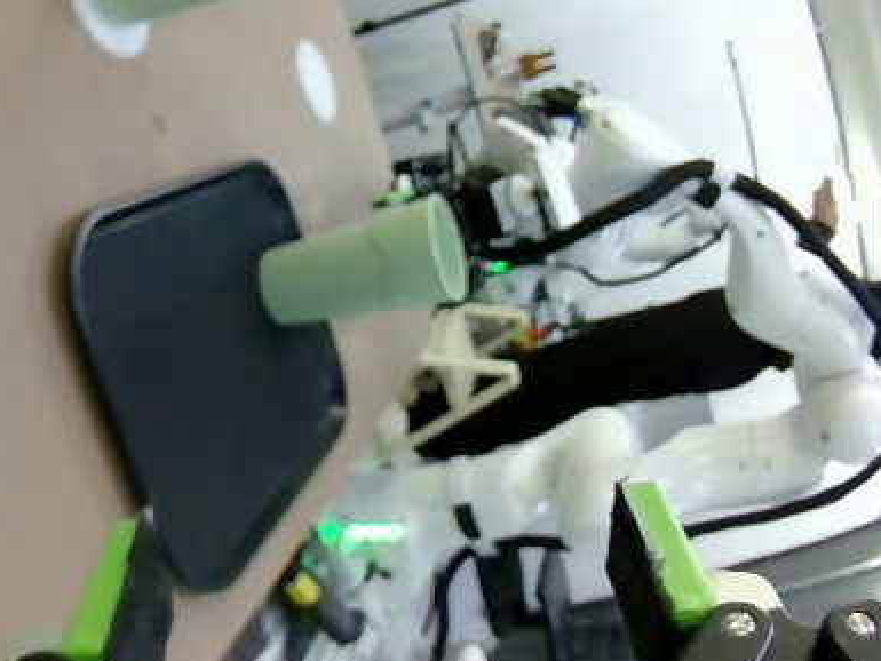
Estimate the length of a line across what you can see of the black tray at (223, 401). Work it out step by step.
Actual size ≈ 26.3 cm
Edges: (160, 192), (265, 533)
Size in pixels = sqrt((265 - 160)^2 + (533 - 192)^2) = 357 px
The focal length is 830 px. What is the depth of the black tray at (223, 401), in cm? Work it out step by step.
Depth = focal length * actual size / size in pixels = 830 * 26.3 / 357 = 61.1 cm
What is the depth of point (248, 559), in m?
0.546
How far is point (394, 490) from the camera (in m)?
1.039
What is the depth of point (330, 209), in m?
0.909
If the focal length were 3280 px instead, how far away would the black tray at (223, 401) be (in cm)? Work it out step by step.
Depth = focal length * actual size / size in pixels = 3280 * 26.3 / 357 = 241.6 cm
